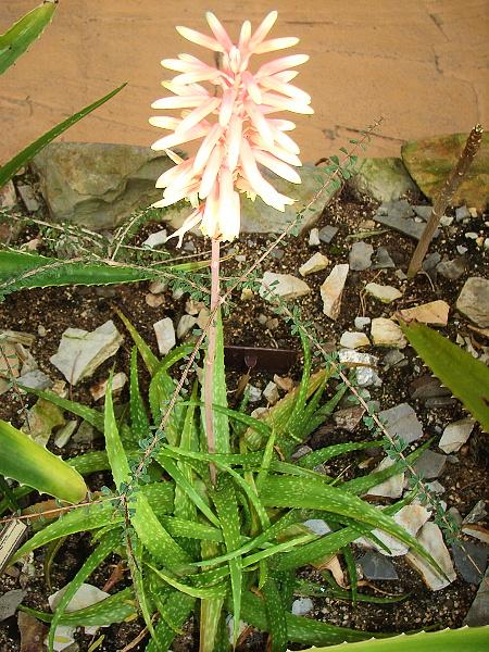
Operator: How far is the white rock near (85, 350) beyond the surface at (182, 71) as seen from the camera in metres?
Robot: 0.43m
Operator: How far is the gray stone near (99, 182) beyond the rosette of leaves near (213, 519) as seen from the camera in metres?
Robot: 0.29m
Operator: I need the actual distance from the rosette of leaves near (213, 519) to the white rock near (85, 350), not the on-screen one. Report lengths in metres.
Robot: 0.28m
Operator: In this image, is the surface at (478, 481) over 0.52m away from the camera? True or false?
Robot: true
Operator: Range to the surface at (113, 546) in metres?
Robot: 1.12m
